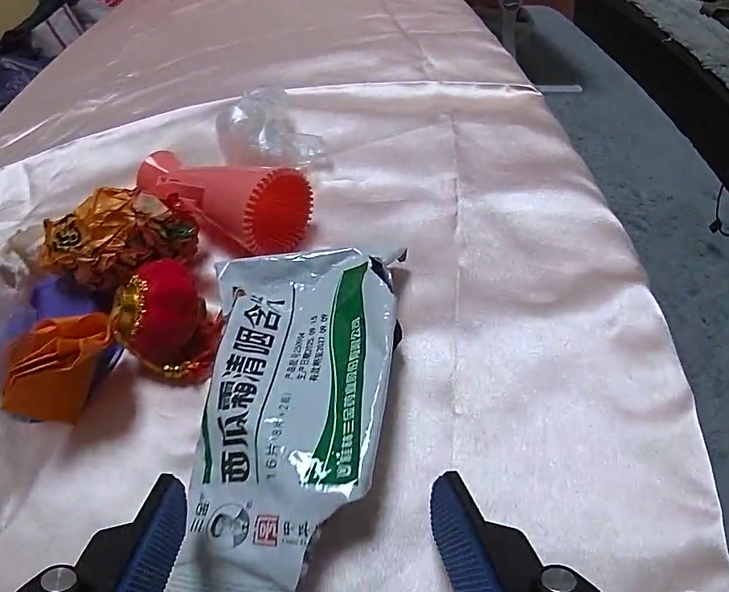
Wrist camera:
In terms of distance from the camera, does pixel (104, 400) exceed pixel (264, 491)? Yes.
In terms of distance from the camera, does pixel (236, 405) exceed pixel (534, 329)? No.
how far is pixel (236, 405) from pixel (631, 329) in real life Approx. 13.5 centimetres.
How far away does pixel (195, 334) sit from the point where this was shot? Approx. 16.5 centimetres.
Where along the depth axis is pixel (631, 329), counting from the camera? Approx. 15.7 centimetres.
